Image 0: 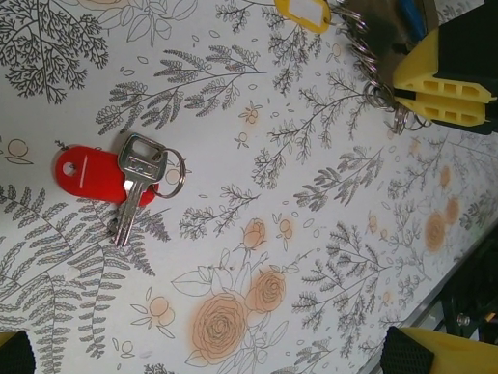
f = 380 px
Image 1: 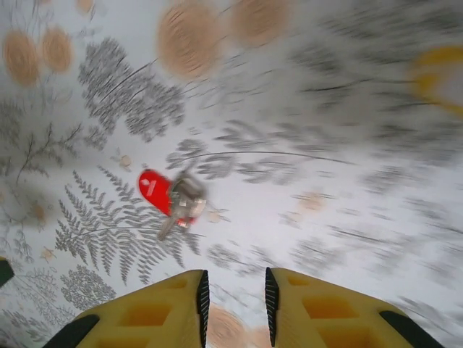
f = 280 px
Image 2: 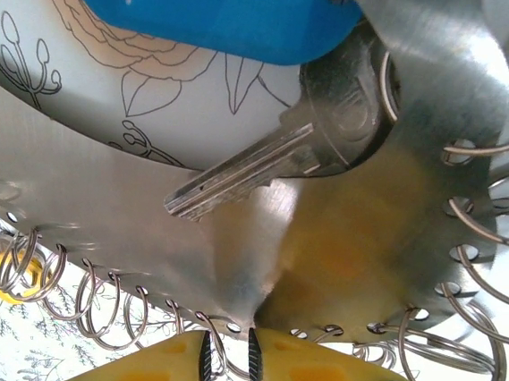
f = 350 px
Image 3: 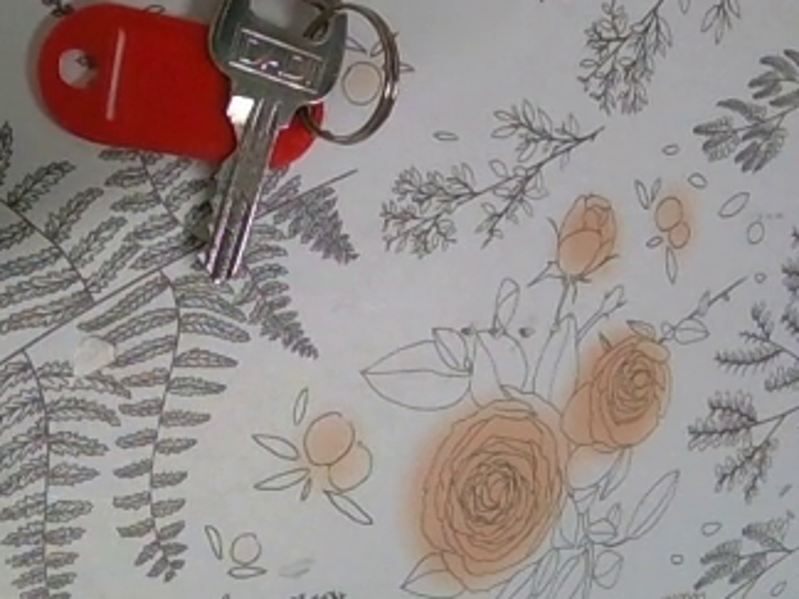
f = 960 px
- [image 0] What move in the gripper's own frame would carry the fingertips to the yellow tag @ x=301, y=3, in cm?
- right: 6.1 cm, up: 8.6 cm, forward: 20.1 cm
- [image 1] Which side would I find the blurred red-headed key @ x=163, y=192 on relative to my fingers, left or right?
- left
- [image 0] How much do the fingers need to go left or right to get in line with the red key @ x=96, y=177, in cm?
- left: 4.9 cm
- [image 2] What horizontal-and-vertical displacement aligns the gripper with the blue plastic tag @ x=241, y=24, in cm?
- right: 0.1 cm, up: 7.5 cm
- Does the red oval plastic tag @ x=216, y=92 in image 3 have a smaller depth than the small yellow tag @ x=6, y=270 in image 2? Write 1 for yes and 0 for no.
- 0
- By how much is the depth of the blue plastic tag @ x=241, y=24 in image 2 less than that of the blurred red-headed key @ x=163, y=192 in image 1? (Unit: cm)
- 13.4 cm
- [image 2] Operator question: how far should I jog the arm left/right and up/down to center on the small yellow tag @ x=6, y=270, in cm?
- left: 7.8 cm, up: 0.1 cm
